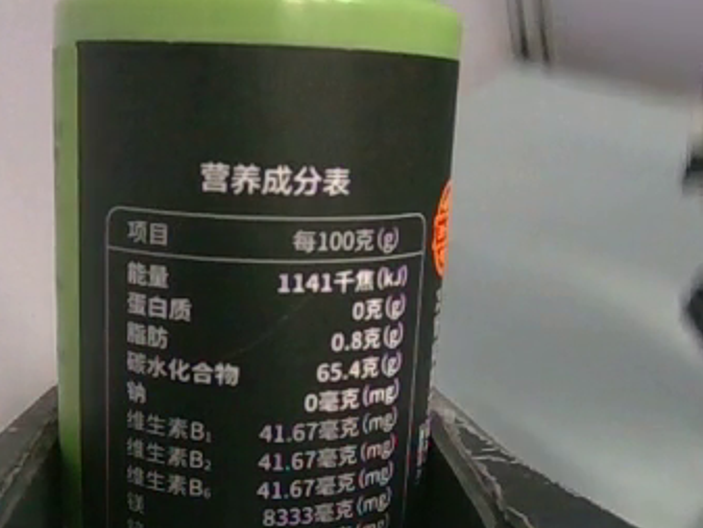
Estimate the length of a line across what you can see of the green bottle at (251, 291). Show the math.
True size ≈ 4.4 cm
Edge pixels: (59, 291), (439, 291)
Apparent size = 439 - 59 = 380 px
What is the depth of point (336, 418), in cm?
9.7
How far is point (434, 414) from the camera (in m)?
0.127
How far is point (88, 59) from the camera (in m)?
0.095
